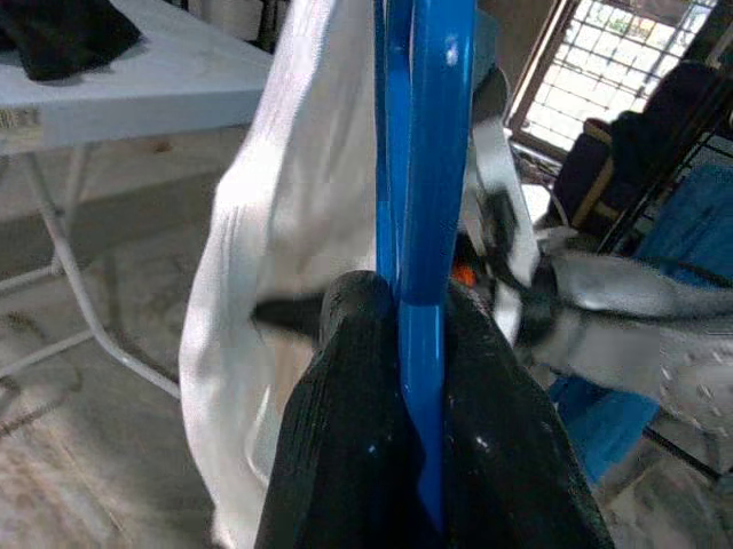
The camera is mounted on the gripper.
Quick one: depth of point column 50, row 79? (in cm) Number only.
42.7
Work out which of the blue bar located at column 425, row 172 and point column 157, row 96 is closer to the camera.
blue bar located at column 425, row 172
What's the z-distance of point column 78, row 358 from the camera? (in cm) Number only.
104.2
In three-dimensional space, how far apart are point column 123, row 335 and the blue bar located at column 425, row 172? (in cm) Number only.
122.7
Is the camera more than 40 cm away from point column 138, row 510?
yes
